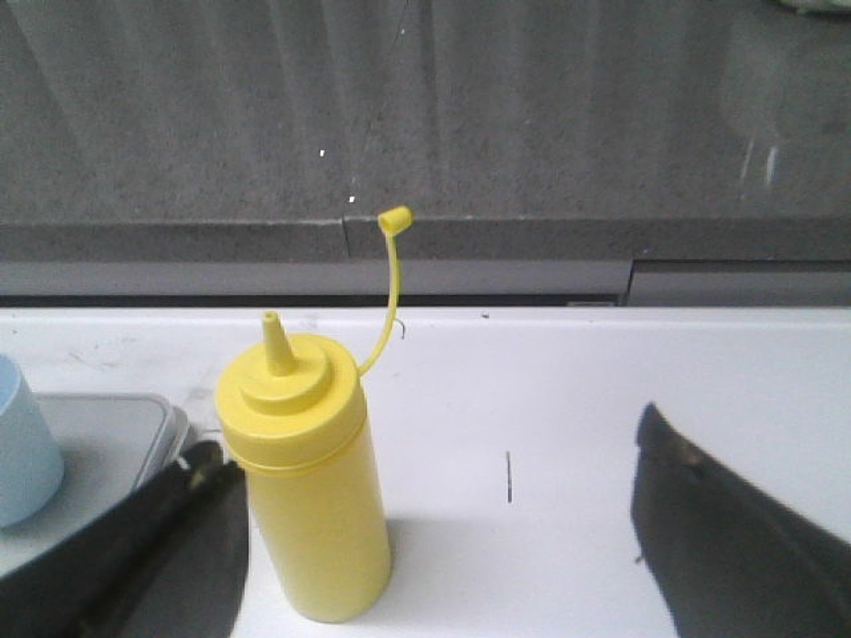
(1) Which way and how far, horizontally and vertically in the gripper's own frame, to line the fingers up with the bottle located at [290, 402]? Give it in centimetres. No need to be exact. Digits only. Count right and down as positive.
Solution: [-6, 6]
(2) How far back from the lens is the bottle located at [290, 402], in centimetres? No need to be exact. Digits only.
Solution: 26
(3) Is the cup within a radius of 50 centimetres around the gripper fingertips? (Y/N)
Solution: Y
